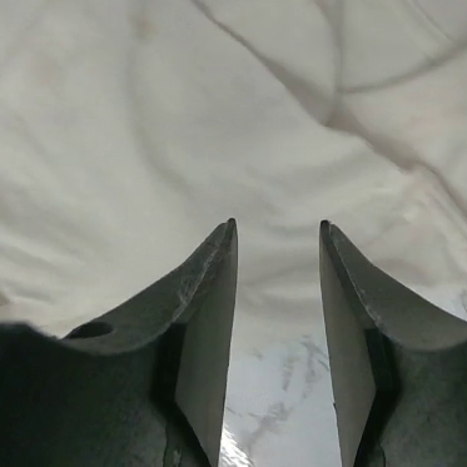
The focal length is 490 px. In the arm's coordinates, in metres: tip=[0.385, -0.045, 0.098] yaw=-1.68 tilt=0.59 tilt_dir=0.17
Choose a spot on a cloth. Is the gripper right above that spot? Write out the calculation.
Cloth: pixel (144, 54)
Going straight down, the gripper lands at: (312, 158)
Gap right in the image ≈ -0.080 m
Gap up in the image ≈ 0.047 m
Image right, in the arm's axes = (cos(yaw), sin(yaw)) = (cos(-1.68), sin(-1.68)) = (-0.109, -0.994)
Image up, in the arm's axes = (-sin(yaw), cos(yaw)) = (0.994, -0.109)
Move = gap right × image right + gap up × image up = -0.080 × (-0.109, -0.994) + 0.047 × (0.994, -0.109) = (0.055, 0.074) m
Goal = tip + move = (0.385, -0.045) + (0.055, 0.074) = (0.440, 0.029) m
Length of the move = √(0.055² + 0.074²) = 0.092 m
Lined up (within 0.02 m)? 0.092 ≥ 0.02, so no
